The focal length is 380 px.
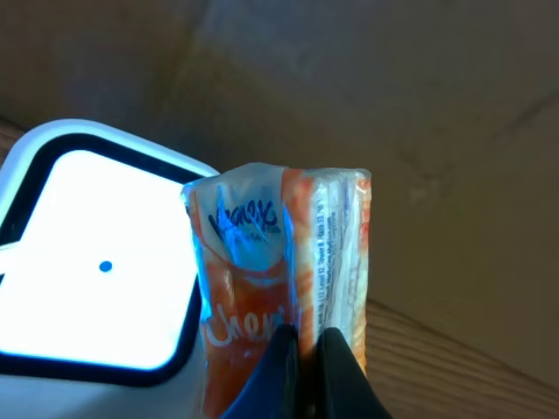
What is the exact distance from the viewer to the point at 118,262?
0.484ft

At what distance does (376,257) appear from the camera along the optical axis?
273 millimetres

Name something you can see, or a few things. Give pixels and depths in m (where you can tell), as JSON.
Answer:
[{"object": "orange snack packet", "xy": [282, 262]}, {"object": "cardboard wall", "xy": [469, 139], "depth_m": 0.184}]

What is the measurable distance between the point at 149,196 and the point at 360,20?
11.5 cm

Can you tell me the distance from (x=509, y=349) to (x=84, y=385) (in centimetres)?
34.7

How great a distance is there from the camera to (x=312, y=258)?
0.279 feet

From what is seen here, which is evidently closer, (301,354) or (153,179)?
(301,354)

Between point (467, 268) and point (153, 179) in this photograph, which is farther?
point (467, 268)

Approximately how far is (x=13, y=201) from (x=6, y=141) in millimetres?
116

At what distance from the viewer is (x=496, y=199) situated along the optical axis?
20.7cm

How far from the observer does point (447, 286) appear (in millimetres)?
280

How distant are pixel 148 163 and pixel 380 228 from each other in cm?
15.4

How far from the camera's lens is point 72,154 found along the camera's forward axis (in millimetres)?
148

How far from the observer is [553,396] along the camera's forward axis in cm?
36.2

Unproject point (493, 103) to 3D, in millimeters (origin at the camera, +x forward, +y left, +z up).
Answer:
(167, -100, 50)

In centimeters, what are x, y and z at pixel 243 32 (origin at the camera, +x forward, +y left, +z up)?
(17.4, 1.6, 8.1)

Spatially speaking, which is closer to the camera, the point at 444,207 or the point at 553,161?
the point at 553,161

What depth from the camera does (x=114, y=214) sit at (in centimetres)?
15.1
